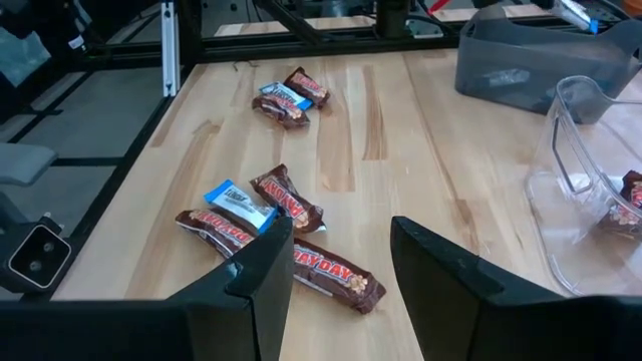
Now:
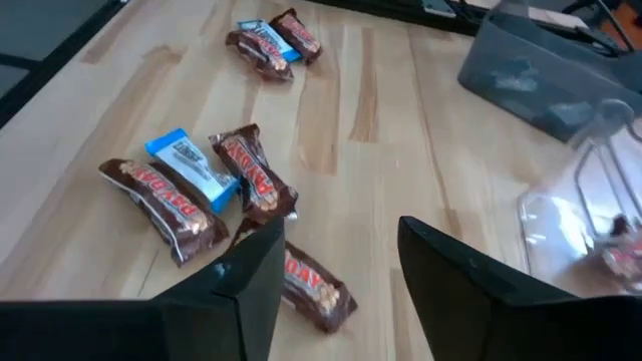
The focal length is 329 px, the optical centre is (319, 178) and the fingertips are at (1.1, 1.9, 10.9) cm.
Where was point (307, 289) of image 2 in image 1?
[339, 280]
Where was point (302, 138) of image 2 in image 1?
[323, 168]
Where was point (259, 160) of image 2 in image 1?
[289, 191]
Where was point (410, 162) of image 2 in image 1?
[419, 168]
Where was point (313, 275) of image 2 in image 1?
[344, 269]
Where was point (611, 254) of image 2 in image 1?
[618, 211]
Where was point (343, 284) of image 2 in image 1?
[370, 273]
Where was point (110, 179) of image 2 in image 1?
[184, 225]
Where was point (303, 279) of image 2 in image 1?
[335, 273]
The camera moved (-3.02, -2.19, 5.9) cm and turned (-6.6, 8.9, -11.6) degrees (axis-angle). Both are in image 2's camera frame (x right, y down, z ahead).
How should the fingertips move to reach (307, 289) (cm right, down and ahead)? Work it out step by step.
Same point in image 1: (339, 280)
Lens distortion: small
Without the rotation = (339, 280) rotated by (6.6, -8.9, 11.6) degrees = (271, 237)
Shift in y = 237 - 289 = -52 px
Pixels from centre = 237 - 178 = 59 px
Depth = (focal length * move down - pixels from centre * move ahead) / shift = (329 * (-2.19) - 59 * 5.9) / (-52) = (-720.51 - 348.1) / (-52) = -1068.61 / (-52) = 20.6 cm
Right of the camera = (x - centre x) * depth / focal length = (307 - 319) * 20.6 / 329 = -0.8 cm
Down from the camera = (y - centre y) * depth / focal length = (289 - 178) * 20.6 / 329 = 7.0 cm
Offset = (right, down, depth) - fingertips = (-0.8, 7.0, 20.6) - (1.1, 1.9, 10.9) = (-1.9, 5.1, 9.7) cm
Between the fingers? no
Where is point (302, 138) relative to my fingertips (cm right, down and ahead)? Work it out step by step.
Same point in image 1: (323, 168)
Lens distortion: small
Without the rotation = (323, 168) rotated by (6.6, -8.9, 11.6) degrees = (278, 125)
Shift in x = 278 - 302 = -24 px
Pixels from centre = 278 - 319 = -41 px
Depth = (focal length * move right - pixels from centre * move ahead) / shift = (329 * (-3.02) - (-41) * 5.9) / (-24) = (-993.58 - (-241.9)) / (-24) = -751.68 / (-24) = 31.3 cm
Right of the camera = (x - centre x) * depth / focal length = (302 - 319) * 31.3 / 329 = -1.6 cm
Down from the camera = (y - centre y) * depth / focal length = (138 - 178) * 31.3 / 329 = -3.8 cm
Offset = (right, down, depth) - fingertips = (-1.6, -3.8, 31.3) - (1.1, 1.9, 10.9) = (-2.7, -5.7, 20.4) cm
Between the fingers? no
